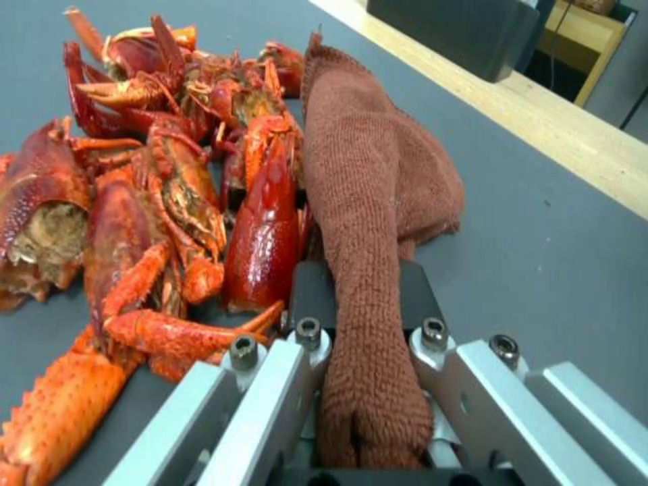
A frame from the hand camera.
Q: Range to the surface at 119,157?
1) 3 inches
2) 6 inches
A: 2
Q: Check which of the surface at 601,44 and the rust-red towel @ 364,203 is farther from the camera.
1) the rust-red towel @ 364,203
2) the surface at 601,44
A: 2
Q: what depth is the surface at 86,447 at
1) 7 inches
2) 4 inches
A: 2
Q: Give me the range from the camera to the surface at 61,293.
1) 5 inches
2) 21 inches
3) 10 inches
A: 1
